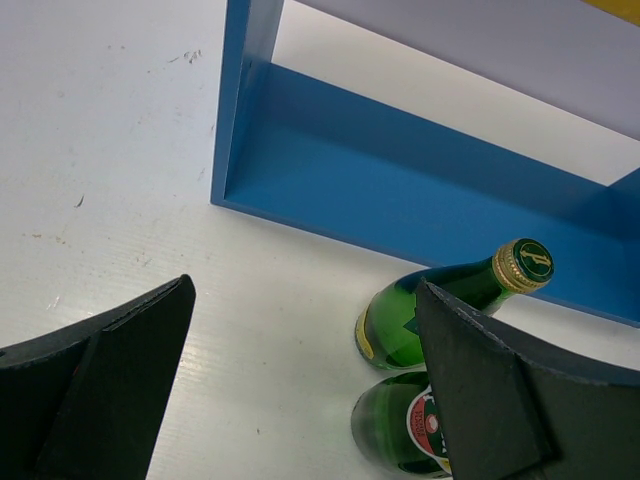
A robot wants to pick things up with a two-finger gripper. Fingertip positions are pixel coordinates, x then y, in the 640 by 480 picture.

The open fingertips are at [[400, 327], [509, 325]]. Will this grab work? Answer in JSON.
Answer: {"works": false, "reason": "slips"}

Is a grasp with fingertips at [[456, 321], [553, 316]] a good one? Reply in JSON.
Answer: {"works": false, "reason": "slips"}

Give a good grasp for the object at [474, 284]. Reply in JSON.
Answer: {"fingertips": [[463, 261], [520, 310]]}

